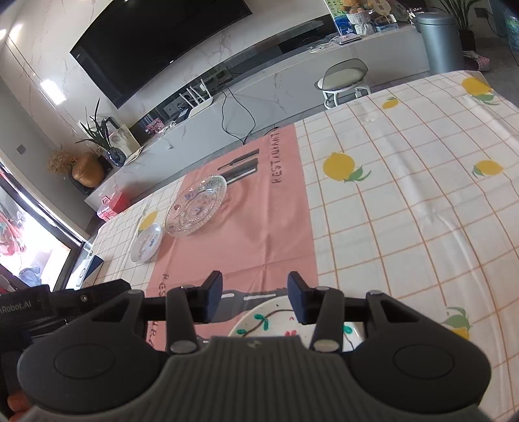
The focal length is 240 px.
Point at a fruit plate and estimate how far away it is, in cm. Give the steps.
Pixel: (197, 204)
Edges: (168, 233), (223, 177)
Span in pixels = sqrt((223 - 168)**2 + (233 - 177)**2) = 78 px
Actual span ~ 15.2 cm
Depth = focal length * actual span / span in pixels = 240 * 15.2 / 78 = 46.8 cm
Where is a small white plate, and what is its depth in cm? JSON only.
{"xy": [146, 243], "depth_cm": 48.4}
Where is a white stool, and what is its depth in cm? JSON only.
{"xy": [344, 76], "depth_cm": 100.2}
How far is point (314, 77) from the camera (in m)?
1.215
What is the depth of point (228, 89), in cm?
141.0
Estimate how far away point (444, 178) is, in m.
0.227
